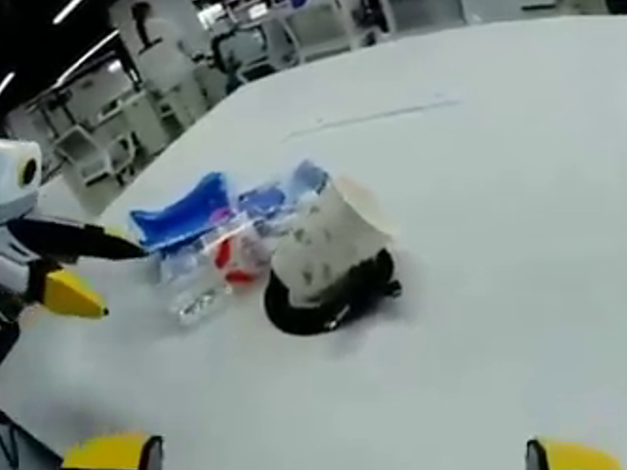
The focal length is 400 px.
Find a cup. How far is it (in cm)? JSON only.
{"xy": [339, 232], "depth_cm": 25.7}
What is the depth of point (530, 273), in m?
0.260
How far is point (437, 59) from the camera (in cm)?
71.9
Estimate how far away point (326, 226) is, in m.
0.259
